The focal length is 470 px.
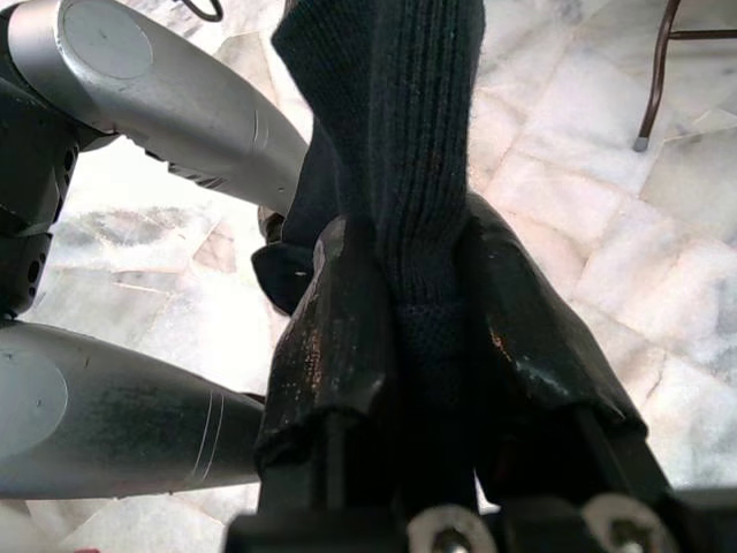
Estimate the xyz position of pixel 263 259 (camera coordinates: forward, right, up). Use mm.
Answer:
(220, -51, 5)

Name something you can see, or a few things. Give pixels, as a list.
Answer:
- black garment [396,138]

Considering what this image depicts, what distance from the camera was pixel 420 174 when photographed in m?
0.061

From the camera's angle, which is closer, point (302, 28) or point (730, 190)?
point (302, 28)

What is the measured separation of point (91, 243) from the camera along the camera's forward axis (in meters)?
0.980

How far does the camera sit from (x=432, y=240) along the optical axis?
0.065 m

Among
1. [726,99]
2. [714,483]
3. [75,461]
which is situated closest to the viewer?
[75,461]

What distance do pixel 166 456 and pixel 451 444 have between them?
0.939 ft

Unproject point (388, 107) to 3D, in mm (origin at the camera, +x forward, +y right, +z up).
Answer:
(61, 3, 21)

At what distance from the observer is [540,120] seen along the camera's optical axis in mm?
983

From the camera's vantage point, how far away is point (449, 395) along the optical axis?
0.212ft

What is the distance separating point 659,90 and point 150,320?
45.16 inches

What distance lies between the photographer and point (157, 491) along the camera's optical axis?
308 mm

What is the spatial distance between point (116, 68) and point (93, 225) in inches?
32.87

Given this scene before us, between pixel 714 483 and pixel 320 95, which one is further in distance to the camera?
pixel 714 483

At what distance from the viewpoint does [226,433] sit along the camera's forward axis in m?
0.331

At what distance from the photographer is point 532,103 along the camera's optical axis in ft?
3.280

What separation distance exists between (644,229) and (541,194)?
0.659ft
